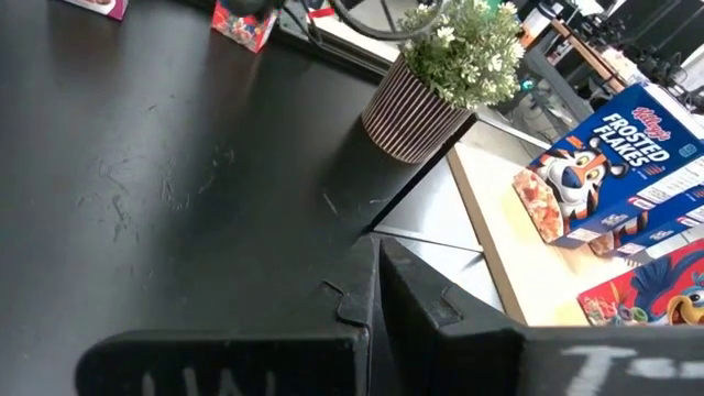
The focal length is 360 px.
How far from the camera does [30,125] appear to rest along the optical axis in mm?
296

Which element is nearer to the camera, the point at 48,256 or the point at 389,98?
the point at 48,256

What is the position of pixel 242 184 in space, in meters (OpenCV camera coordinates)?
(-0.110, -0.014, 0.369)

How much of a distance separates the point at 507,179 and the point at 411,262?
0.28 meters

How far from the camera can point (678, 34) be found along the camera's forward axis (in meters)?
3.32

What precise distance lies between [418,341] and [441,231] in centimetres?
43.3

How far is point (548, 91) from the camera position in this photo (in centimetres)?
342.5

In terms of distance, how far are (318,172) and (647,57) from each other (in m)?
4.38

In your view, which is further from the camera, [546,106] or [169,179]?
[546,106]

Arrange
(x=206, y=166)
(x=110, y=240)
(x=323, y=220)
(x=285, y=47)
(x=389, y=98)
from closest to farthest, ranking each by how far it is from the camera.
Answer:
(x=110, y=240), (x=206, y=166), (x=323, y=220), (x=389, y=98), (x=285, y=47)

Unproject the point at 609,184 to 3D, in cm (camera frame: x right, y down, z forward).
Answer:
(19.2, -1.0, 26.3)

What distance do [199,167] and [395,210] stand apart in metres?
0.24

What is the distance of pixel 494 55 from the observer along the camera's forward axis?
1.375 feet

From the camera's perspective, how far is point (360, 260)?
8.9 cm

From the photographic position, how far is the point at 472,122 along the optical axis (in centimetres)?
31.1

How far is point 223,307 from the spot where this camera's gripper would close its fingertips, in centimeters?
21.8

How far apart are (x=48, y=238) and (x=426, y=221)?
1.285 feet

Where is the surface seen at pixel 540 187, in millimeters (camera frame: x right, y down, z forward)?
(165, -9, 310)

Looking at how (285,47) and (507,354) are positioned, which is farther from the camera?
(285,47)

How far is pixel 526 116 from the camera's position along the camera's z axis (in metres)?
3.57

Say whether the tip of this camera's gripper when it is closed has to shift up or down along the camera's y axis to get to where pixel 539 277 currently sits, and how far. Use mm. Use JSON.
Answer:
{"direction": "down", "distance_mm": 41}

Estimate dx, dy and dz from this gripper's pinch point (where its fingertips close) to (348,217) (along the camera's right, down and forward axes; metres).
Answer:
(-0.012, 0.004, 0.305)

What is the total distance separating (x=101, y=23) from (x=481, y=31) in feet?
1.45

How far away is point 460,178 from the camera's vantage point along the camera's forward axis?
1.015 feet

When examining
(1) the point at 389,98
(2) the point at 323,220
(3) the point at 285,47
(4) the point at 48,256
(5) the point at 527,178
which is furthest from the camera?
(3) the point at 285,47

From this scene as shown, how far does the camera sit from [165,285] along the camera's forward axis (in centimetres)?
27.2

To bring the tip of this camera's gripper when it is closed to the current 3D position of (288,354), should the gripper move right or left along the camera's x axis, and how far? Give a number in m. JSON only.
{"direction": "left", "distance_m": 0.017}
